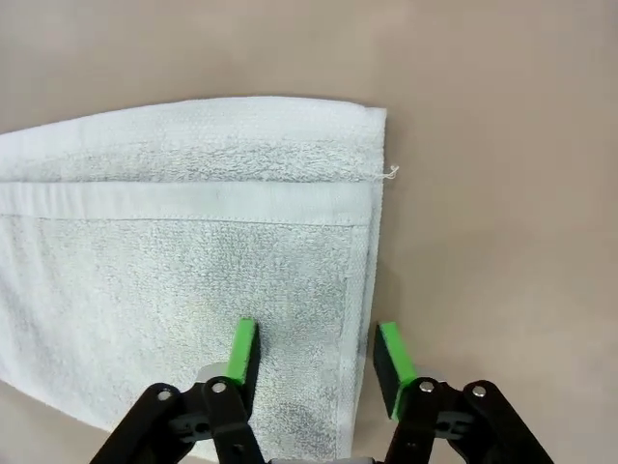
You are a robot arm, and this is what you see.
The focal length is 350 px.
Operator: Could you tell me how far apart the off-white towel at <184, 251> and the spot at pixel <270, 146> really are in millimetres?
Robot: Roughly 61 millimeters
Operator: Which is farther away in this picture, the off-white towel at <184, 251> or the spot at pixel <386, 34>?
Robot: The off-white towel at <184, 251>
Operator: So how far away from us is the spot at pixel <435, 327> in this picture in millimetres?
Robot: Roughly 149 millimeters
Operator: How far is the spot at pixel <201, 76> to the spot at pixel <435, 327> in millimetres?
Robot: Roughly 150 millimeters
Operator: How far away does the spot at pixel <272, 243> sit from the point where this was shot in millimetres?
Robot: Roughly 144 millimeters
Operator: Judging from the image, how far is the spot at pixel <510, 59> from the spot at pixel <386, 34> in millimetres?
Robot: Roughly 53 millimeters
